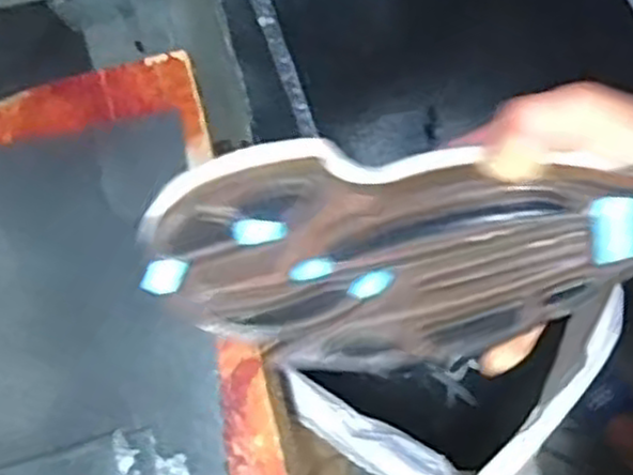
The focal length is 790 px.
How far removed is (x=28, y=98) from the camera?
1.891 ft

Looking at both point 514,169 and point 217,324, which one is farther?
point 217,324

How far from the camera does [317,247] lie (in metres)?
0.35

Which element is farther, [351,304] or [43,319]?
[43,319]

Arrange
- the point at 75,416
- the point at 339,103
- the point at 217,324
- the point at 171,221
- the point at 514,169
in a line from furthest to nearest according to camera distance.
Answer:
the point at 339,103
the point at 75,416
the point at 217,324
the point at 171,221
the point at 514,169

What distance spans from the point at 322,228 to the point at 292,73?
86.8cm

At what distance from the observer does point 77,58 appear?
1.61m

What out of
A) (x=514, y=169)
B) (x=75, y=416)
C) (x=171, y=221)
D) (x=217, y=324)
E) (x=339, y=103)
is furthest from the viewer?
(x=339, y=103)

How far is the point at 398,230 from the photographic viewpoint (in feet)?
1.12

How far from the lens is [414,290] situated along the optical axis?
367 mm

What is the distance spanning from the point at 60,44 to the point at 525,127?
143.3 cm

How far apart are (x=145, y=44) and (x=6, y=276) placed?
1.08 m

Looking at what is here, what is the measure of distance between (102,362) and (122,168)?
0.13 meters

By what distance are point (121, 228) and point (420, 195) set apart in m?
0.28

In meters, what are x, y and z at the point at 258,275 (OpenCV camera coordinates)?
(-0.025, 0.017, 0.363)

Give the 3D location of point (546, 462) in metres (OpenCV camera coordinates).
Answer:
(0.389, 0.382, 1.306)

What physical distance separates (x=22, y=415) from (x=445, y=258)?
31.5 cm

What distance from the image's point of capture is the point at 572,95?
32.2cm

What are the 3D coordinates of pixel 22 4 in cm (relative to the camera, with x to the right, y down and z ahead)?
(-52.3, -42.4, 154.7)

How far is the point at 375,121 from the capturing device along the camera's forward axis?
1147mm

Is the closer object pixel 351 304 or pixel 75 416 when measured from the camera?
pixel 351 304

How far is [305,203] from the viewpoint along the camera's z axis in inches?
13.12

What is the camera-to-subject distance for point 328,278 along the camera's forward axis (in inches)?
14.19
